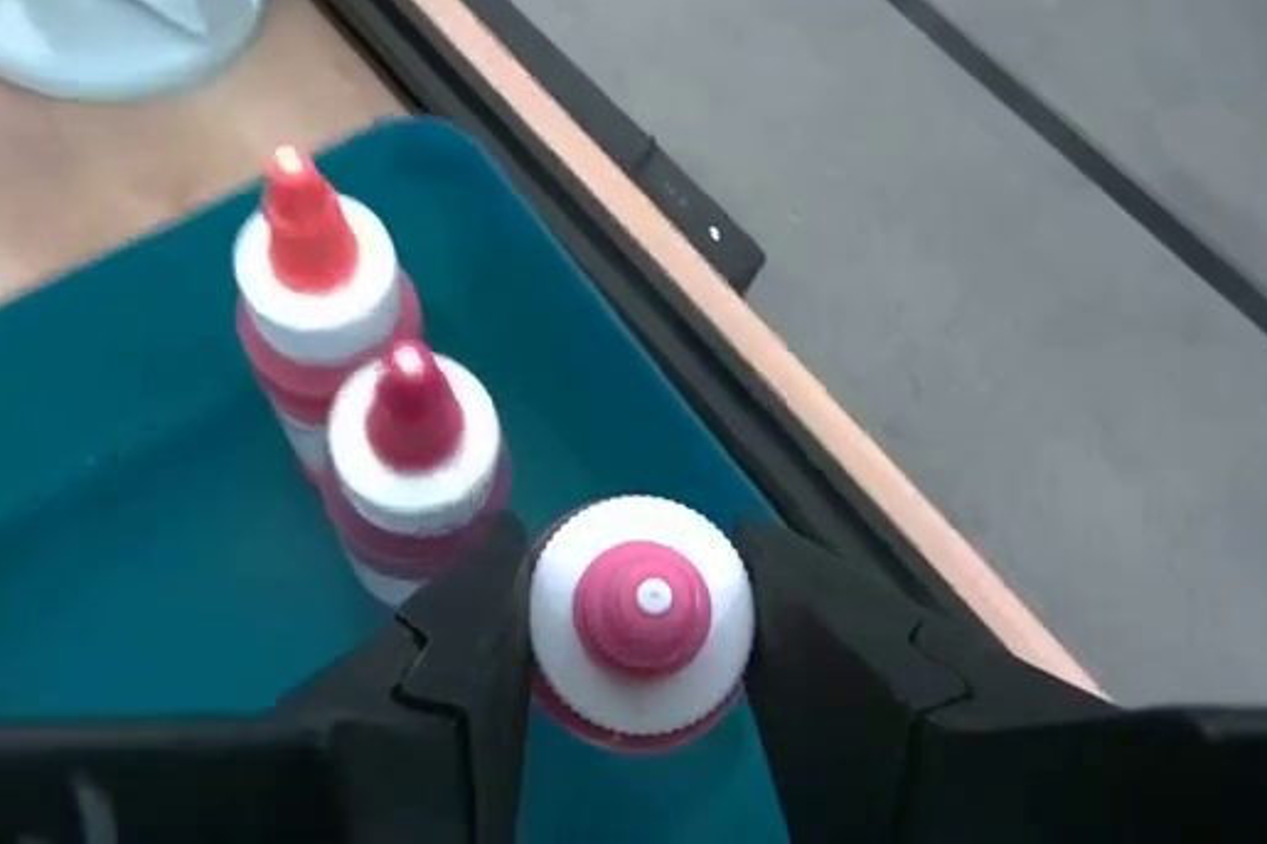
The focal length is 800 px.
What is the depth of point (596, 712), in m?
0.09
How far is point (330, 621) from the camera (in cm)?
20.7
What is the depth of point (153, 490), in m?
0.21
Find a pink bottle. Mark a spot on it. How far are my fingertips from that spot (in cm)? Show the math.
Where the fingertips would meet: at (630, 540), depth ~ 10.9 cm
Pink bottle: at (643, 621), depth ~ 8.3 cm
Ahead = object depth - fingertip depth = 8.3 - 10.9 = -2.6 cm
Right of the fingertips ~ -0.1 cm
Down from the fingertips ~ 0.4 cm
Distance = sqrt(ahead**2 + right**2 + down**2) = sqrt((-2.6)**2 + (-0.1)**2 + 0.4**2) = 2.6 cm
